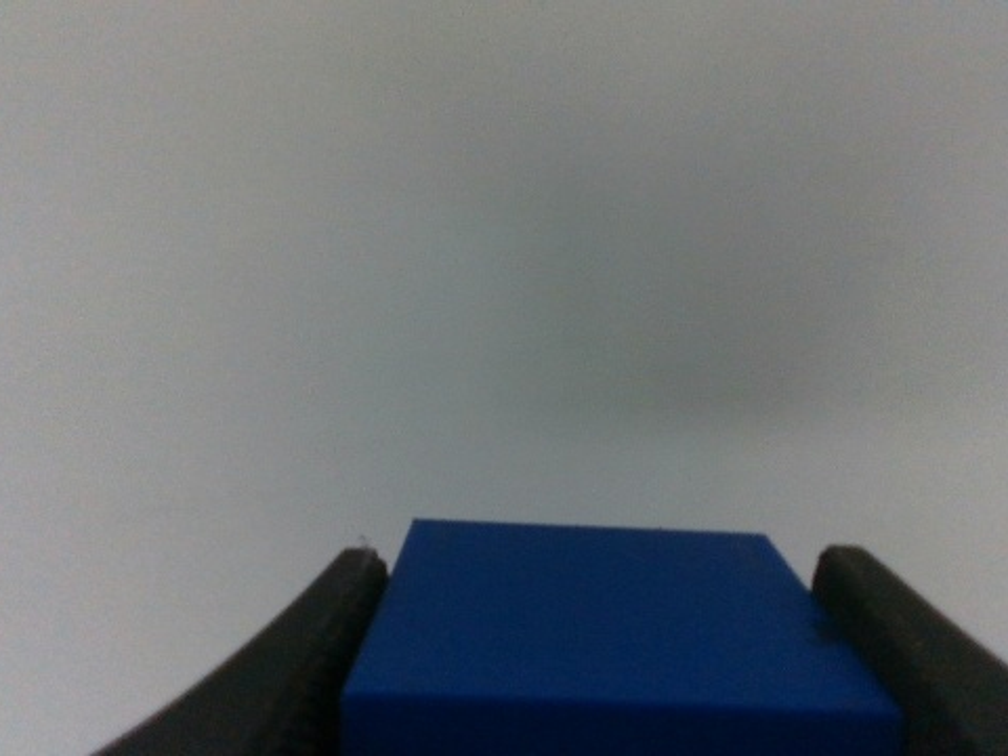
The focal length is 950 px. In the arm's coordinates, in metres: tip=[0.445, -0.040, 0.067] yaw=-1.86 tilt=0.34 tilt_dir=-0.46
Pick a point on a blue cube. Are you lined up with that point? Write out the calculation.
Blue cube: pixel (605, 639)
Spot straight below the gripper: (586, 639)
Gap right in the picture ≈ 0.000 m
Gap up in the picture ≈ 0.004 m
Picture right, in the arm's axes = (cos(yaw), sin(yaw)) = (cos(-1.86), sin(-1.86)) = (-0.285, -0.958)
Picture up, in the arm's axes = (-sin(yaw), cos(yaw)) = (0.958, -0.285)
Move = gap right × picture right + gap up × picture up = 0.000 × (-0.285, -0.958) + 0.004 × (0.958, -0.285) = (0.004, -0.001) m
New position = tip + move = (0.445, -0.040) + (0.004, -0.001) = (0.449, -0.041) m
Distance to move = √(0.004² + (-0.001)²) = 0.004 m
Lined up (within 0.02 m)? 0.004 < 0.02, so yes
